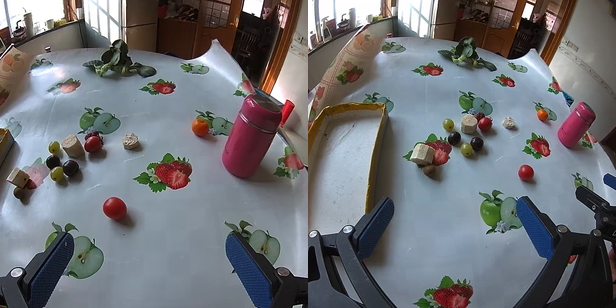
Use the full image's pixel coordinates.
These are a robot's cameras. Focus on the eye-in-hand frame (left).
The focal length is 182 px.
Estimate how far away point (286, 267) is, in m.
0.192
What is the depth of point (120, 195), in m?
0.276
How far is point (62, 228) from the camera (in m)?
0.242
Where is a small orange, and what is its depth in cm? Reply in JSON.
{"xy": [200, 127], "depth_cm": 33.3}
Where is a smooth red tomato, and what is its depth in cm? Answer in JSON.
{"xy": [114, 208], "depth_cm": 23.7}
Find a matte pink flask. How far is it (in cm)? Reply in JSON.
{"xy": [250, 135], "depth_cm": 22.7}
